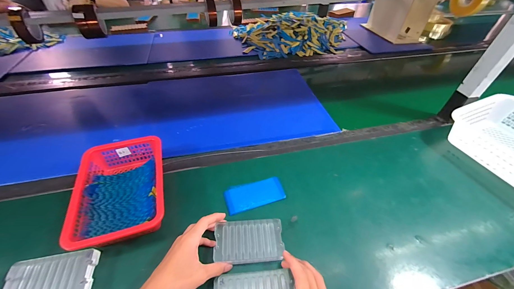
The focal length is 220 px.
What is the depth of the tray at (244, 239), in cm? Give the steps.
Edge pixels: (213, 248), (284, 244)
True span ≈ 12.6 cm
Apparent span = √((284 - 213)² + (248 - 244)²) = 71 px
Distance = focal length · true span / apparent span = 220 · 12.6 / 71 = 39.0 cm
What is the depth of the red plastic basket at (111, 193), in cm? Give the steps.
Edge pixels: (111, 143), (111, 243)
True span ≈ 20.0 cm
Apparent span = 243 - 143 = 100 px
Distance = focal length · true span / apparent span = 220 · 20.0 / 100 = 44.0 cm
